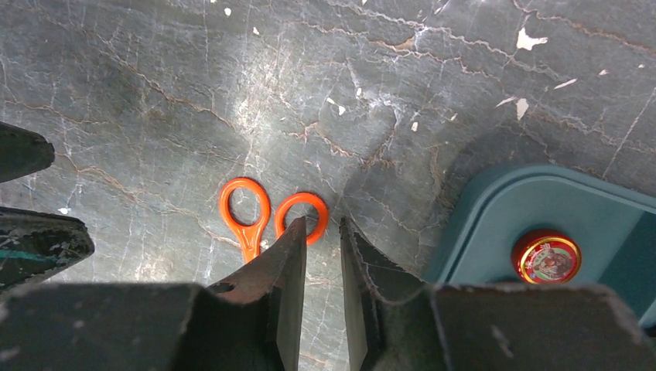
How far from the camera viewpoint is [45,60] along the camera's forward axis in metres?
0.15

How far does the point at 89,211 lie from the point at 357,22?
0.523 ft

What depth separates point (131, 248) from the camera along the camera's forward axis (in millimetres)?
174

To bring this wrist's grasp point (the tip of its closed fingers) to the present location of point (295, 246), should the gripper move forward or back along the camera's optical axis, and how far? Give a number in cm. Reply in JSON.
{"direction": "back", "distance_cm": 4.3}

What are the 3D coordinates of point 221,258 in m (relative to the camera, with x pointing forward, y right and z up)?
(0.169, -0.053, -0.036)

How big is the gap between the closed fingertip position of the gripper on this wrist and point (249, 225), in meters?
0.04

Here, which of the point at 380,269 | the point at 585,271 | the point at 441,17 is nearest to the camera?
the point at 380,269

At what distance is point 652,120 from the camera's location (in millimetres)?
129

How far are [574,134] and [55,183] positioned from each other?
24.0 centimetres

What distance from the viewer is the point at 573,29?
0.12 meters

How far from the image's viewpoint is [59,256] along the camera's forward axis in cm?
9.4

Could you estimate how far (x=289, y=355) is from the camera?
0.08 meters

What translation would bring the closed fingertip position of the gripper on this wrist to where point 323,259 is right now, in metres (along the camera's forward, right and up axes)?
(0.013, 0.000, -0.019)

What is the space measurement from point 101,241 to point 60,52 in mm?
92

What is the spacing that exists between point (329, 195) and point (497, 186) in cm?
6.9

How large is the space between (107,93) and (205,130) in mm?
48

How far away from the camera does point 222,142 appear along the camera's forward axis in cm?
15.1

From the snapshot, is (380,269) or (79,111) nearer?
(380,269)

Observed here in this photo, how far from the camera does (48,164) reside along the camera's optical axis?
0.449 feet

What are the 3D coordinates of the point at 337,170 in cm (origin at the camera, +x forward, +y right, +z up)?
(14.9, 0.5, 0.7)

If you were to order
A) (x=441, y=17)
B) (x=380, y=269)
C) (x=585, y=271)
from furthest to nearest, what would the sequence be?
(x=585, y=271) > (x=441, y=17) > (x=380, y=269)

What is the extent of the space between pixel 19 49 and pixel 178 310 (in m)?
0.18

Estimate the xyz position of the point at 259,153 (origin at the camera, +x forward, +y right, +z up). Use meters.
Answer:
(0.151, -0.030, 0.015)

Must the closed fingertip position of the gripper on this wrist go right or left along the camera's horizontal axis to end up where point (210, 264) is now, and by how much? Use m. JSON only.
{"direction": "left", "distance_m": 0.058}

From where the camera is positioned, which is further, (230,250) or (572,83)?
(230,250)

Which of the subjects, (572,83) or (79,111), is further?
(79,111)

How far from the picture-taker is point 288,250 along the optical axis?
0.333 feet
